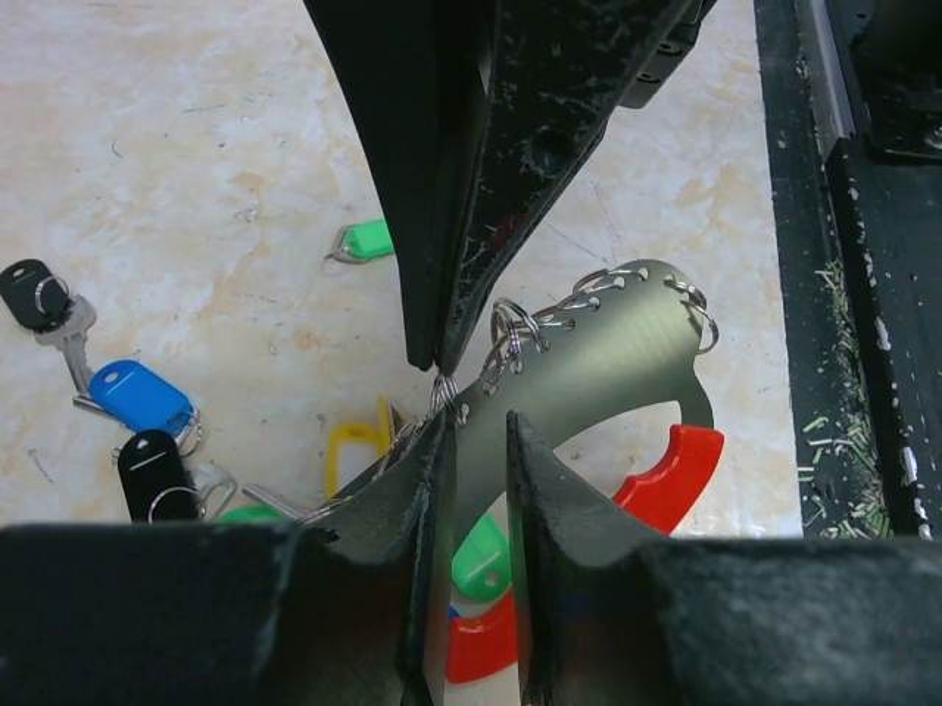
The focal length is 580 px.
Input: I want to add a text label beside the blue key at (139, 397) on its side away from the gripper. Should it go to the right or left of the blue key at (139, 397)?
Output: Left
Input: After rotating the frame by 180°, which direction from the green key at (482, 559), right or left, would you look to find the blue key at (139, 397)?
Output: Right
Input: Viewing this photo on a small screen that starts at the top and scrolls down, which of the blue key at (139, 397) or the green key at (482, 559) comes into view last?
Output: The green key
